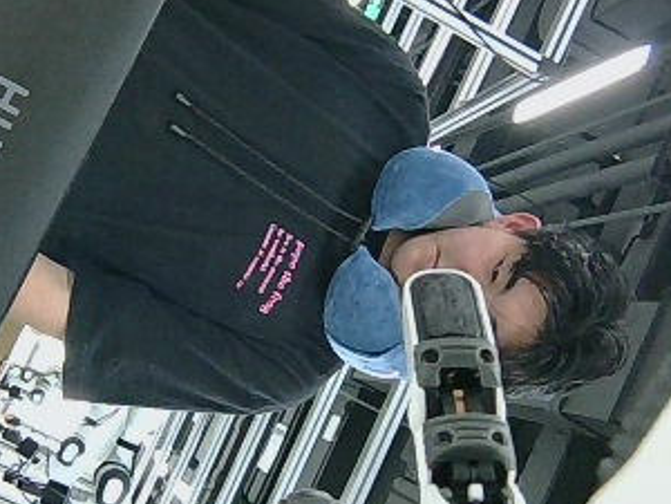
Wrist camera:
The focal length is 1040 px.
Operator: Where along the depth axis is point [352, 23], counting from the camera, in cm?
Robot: 120.5 cm
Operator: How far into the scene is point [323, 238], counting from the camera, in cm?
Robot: 118.3 cm
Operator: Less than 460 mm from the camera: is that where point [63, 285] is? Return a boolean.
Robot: False
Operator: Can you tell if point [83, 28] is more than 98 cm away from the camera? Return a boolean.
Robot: False
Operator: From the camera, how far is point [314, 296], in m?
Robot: 1.185 m
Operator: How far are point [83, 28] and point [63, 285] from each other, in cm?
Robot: 55.7 cm
